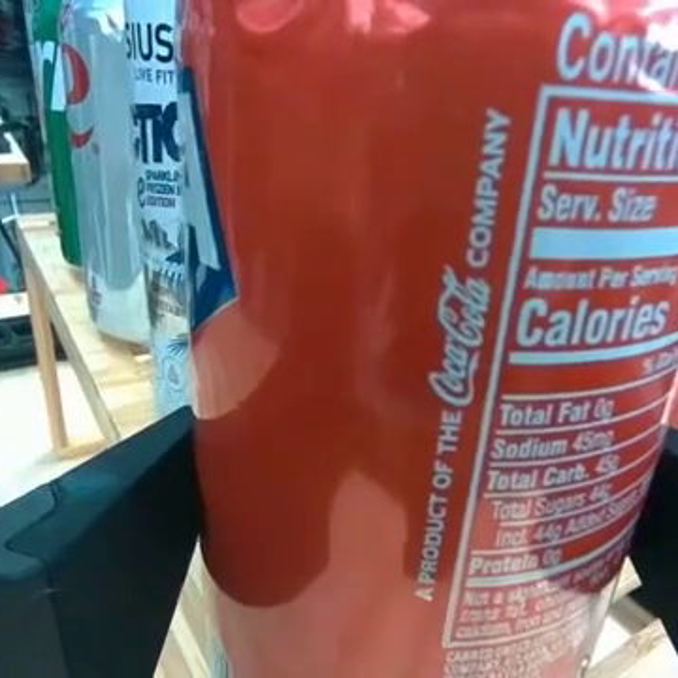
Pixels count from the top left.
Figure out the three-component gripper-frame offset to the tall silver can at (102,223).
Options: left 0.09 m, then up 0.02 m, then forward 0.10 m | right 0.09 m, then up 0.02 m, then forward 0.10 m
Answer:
left 0.09 m, then up 0.02 m, then forward 0.10 m
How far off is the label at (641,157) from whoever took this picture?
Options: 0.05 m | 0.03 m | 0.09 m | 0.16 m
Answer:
0.05 m
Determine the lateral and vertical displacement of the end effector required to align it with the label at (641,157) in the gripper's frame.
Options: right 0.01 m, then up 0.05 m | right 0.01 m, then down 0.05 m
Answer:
right 0.01 m, then up 0.05 m
